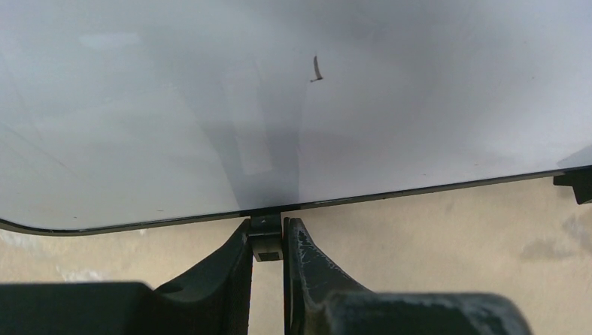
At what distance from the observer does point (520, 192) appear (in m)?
0.172

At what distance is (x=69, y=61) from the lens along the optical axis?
81 millimetres

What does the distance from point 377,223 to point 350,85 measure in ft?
0.302

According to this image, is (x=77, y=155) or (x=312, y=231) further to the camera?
(x=312, y=231)

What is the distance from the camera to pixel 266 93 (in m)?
0.097

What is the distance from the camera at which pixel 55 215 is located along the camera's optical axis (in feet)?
0.465

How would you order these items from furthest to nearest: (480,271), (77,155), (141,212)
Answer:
1. (480,271)
2. (141,212)
3. (77,155)

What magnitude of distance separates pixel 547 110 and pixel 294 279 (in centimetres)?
11.1

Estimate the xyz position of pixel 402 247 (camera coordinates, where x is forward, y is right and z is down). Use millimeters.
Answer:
(172, 57, 43)

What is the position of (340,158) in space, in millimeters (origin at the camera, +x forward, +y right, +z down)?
(129, 18, -4)

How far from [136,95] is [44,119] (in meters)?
0.031

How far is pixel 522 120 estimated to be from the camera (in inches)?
4.80

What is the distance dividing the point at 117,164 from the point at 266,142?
5.6 cm

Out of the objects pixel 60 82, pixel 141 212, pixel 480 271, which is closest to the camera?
pixel 60 82

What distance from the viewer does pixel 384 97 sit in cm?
10.4

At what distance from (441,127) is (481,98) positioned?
0.016m

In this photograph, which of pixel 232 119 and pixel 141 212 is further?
pixel 141 212

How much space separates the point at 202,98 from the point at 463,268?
0.538 feet

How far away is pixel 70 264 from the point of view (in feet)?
0.519

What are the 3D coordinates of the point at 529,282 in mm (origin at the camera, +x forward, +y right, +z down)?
(183, 133, 66)

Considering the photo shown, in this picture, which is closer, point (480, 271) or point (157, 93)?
point (157, 93)

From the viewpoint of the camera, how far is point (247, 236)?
115 millimetres

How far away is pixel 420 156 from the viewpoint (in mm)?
135
